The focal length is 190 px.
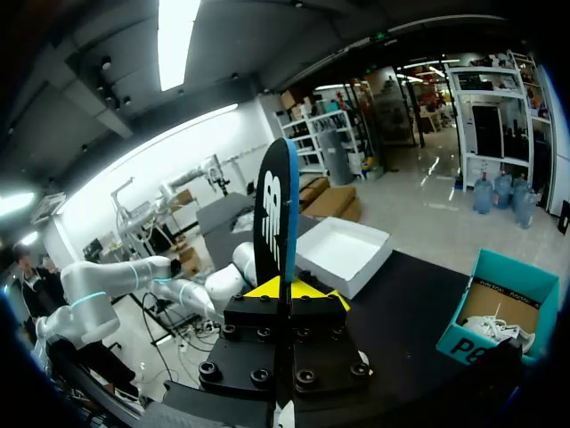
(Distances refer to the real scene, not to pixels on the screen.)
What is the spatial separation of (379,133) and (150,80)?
4.726 meters

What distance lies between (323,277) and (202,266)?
8.132 ft

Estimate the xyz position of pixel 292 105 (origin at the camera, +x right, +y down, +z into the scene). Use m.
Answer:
(0.157, -2.740, 4.422)

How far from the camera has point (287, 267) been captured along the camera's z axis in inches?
4.16

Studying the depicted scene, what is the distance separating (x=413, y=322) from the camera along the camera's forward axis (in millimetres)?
400

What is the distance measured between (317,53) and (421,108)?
4123mm

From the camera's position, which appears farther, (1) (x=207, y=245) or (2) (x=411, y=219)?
(2) (x=411, y=219)

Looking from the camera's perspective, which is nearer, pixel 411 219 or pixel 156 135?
pixel 411 219

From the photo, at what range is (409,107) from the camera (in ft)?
12.740

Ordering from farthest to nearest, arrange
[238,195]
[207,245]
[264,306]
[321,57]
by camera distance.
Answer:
1. [321,57]
2. [238,195]
3. [207,245]
4. [264,306]

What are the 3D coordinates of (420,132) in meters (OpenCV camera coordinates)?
(2.511, -1.454, 2.652)

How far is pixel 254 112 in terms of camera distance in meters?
4.779

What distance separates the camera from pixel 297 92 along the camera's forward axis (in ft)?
14.089

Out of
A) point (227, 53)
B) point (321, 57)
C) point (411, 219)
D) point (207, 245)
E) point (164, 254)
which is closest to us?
point (207, 245)

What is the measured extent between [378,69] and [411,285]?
18.510 feet

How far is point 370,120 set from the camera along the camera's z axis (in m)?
3.027

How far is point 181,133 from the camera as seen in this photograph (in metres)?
3.958

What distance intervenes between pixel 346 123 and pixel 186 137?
3.776 m

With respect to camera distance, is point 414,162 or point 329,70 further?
point 329,70

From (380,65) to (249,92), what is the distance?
3834 millimetres

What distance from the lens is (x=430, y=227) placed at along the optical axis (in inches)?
65.73

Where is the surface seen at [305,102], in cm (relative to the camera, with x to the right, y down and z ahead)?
(47.2, -274.3, 427.3)

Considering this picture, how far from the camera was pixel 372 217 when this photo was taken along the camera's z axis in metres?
2.328
